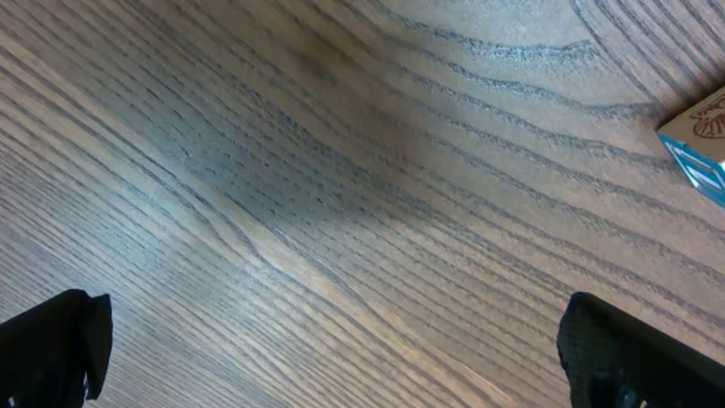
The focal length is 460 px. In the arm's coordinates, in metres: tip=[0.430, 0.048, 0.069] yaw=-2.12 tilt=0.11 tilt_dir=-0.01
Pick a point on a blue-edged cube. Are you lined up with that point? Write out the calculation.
Blue-edged cube: at (711, 137)
Where the gripper would land: (325, 177)
Error right in the image ≈ 0.112 m
Error up in the image ≈ 0.025 m
Image right, in the arm's axes = (cos(yaw), sin(yaw)) = (cos(-2.12), sin(-2.12)) = (-0.522, -0.853)
Image up, in the arm's axes = (-sin(yaw), cos(yaw)) = (0.853, -0.522)
Move = error right * image right + error up * image up = 0.112 * (-0.522, -0.853) + 0.025 * (0.853, -0.522) = (-0.037, -0.109) m
Goal = tip + move = (0.430, 0.048) + (-0.037, -0.109) = (0.393, -0.061) m
Length of the move = sqrt((-0.037)^2 + (-0.109)^2) = 0.115 m
Lined up (within 0.02 m)? 0.115 >= 0.02, so no
